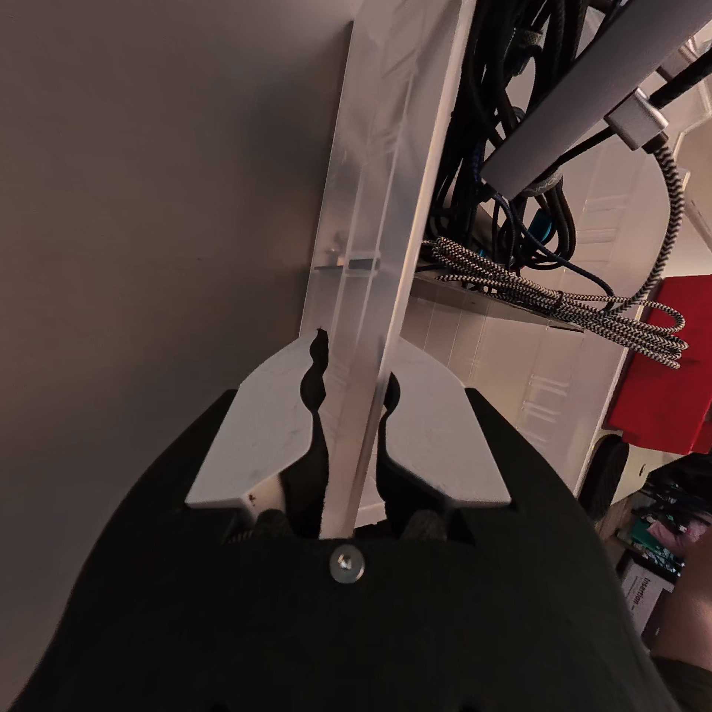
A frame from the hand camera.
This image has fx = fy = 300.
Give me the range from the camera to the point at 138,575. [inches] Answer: It's about 2.0 inches away.
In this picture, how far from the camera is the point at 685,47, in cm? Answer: That's 9.3 centimeters.
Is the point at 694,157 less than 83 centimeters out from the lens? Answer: yes
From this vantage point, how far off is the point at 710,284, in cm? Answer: 44.5 centimeters, roughly.
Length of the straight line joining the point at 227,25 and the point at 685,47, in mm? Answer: Straight line: 173 millimeters.
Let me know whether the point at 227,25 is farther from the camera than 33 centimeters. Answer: no
